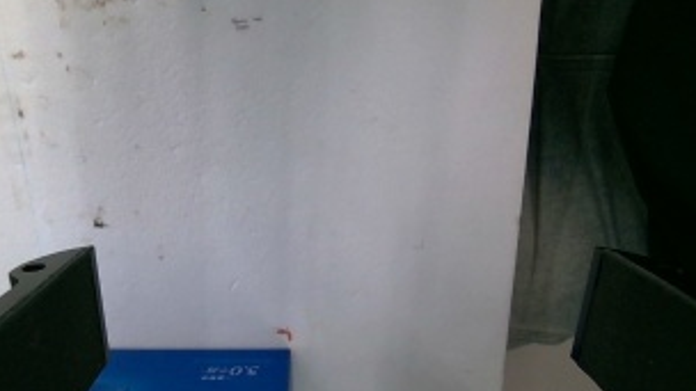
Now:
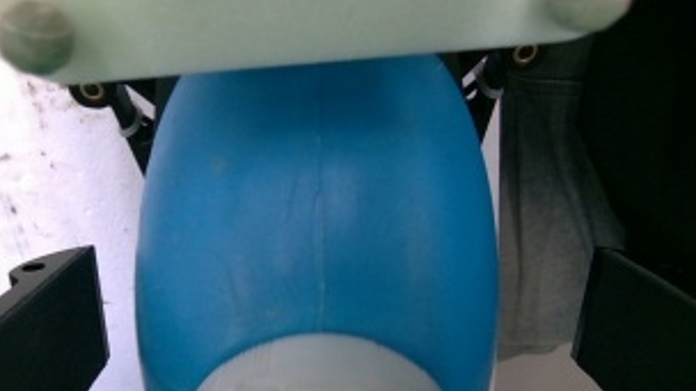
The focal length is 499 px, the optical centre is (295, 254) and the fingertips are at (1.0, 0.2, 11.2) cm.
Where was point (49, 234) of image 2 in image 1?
[55, 144]
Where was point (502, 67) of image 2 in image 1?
out of view
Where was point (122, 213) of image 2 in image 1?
[135, 129]
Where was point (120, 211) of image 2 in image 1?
[133, 126]
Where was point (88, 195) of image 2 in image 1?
[101, 105]
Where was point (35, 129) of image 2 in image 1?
[54, 27]
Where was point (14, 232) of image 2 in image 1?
[19, 138]
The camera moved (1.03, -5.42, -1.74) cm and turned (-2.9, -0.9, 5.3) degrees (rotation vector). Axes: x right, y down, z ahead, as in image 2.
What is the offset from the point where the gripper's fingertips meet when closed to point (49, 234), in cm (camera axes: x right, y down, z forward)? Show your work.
Same point in image 1: (55, 144)
Lens distortion: small
Without the rotation = (55, 144) rotated by (2.9, 0.9, -5.3) degrees = (52, 141)
Shift in y = 141 − 234 = -93 px
Pixels from centre = 141 − 254 = -113 px
Depth = (focal length × move down − pixels from centre × move ahead) / shift = (499 × (-5.42) − (-113) × (-1.74)) / (-93) = (-2704.58 − 196.62) / (-93) = -2901.2 / (-93) = 31.2 cm
Right of the camera = (x − centre x) × depth / focal length = (49 − 295) × 31.2 / 499 = -15.4 cm
Down from the camera = (y − centre y) × depth / focal length = (234 − 254) × 31.2 / 499 = -1.3 cm
Offset = (right, down, depth) − fingertips = (-15.4, -1.3, 31.2) − (1.0, 0.2, 11.2) = (-16.4, -1.5, 20.0) cm
If I closed now, would that point be between the fingertips? no
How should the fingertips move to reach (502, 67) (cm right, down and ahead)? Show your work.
Same point in image 1: out of view, so can't triangulate
Depth by eye ≈ 14.8 cm
Right of the camera = (x − centre x) × depth / focal length = (502 − 295) × 14.8 / 499 = 6.1 cm
Down from the camera = (y − centre y) × depth / focal length = (67 − 254) × 14.8 / 499 = -5.5 cm
Offset = (right, down, depth) − fingertips = (6.1, -5.5, 14.8) − (1.0, 0.2, 11.2) = (5.1, -5.7, 3.6) cm
If I closed now, would that point be between the fingertips? no
